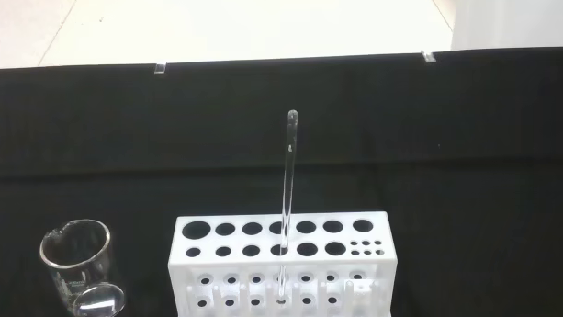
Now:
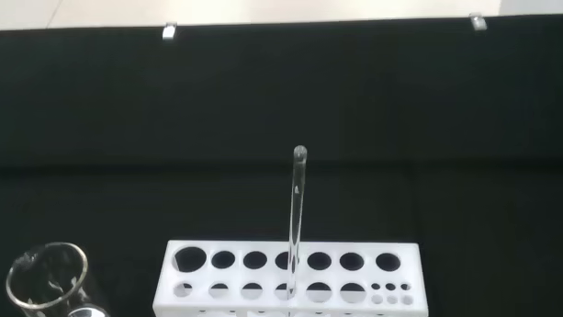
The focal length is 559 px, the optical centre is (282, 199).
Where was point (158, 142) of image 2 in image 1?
[156, 155]
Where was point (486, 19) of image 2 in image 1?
[434, 54]
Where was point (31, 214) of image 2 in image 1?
[45, 214]
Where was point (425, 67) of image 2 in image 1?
[385, 91]
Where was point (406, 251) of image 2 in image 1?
[377, 217]
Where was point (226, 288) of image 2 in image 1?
[229, 249]
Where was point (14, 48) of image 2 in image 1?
[18, 82]
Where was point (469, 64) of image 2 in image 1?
[422, 89]
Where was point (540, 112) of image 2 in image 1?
[483, 124]
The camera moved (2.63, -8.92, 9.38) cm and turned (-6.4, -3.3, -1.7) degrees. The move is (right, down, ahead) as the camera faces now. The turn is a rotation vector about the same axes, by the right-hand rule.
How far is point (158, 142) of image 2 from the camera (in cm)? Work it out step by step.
Same point in image 1: (156, 155)
Lens distortion: small
Without the rotation = (156, 155) rotated by (6.4, 3.3, 1.7) degrees = (190, 89)
Disparity in y = 89 - 142 = -53 px
Pixels from centre = 89 - 199 = -110 px
Depth = (focal length * move down - pixels from centre * move ahead) / disparity = (559 * (-8.92) - (-110) * 9.38) / (-53) = (-4986.28 - (-1031.8)) / (-53) = -3954.48 / (-53) = 74.6 cm
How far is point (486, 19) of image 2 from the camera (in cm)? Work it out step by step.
Same point in image 1: (434, 54)
Lens distortion: small
Without the rotation = (434, 54) rotated by (6.4, 3.3, 1.7) degrees = (481, -13)
Disparity in y = -13 - 19 = -32 px
Pixels from centre = -13 - 199 = -212 px
Depth = (focal length * move down - pixels from centre * move ahead) / disparity = (559 * (-8.92) - (-212) * 9.38) / (-32) = (-4986.28 - (-1988.56)) / (-32) = -2997.72 / (-32) = 93.7 cm
